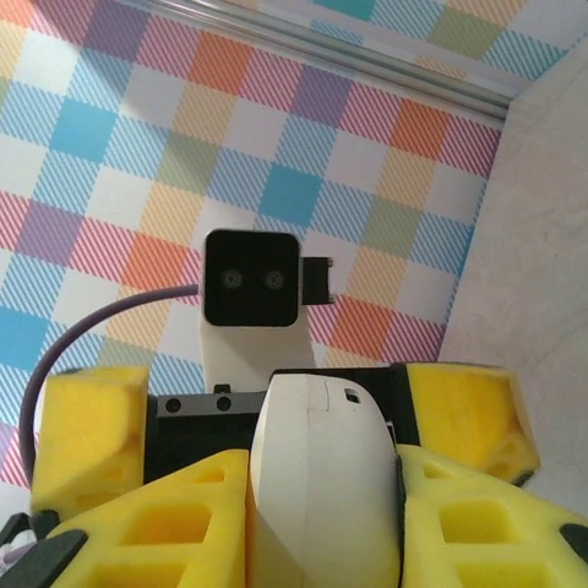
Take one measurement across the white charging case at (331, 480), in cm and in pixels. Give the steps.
Real size ≈ 2.3 cm
Opposite edges: (251, 480), (396, 480)
Size in pixels = 396 - 251 = 145 px
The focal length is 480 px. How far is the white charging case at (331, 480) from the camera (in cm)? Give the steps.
Depth = focal length · real size / size in pixels = 480 · 2.3 / 145 = 7.6 cm
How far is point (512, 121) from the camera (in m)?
0.726
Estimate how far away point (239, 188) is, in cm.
78.5
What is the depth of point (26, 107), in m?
0.768
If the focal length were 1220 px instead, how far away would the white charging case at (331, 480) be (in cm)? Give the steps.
Depth = focal length · real size / size in pixels = 1220 · 2.3 / 145 = 19.4 cm
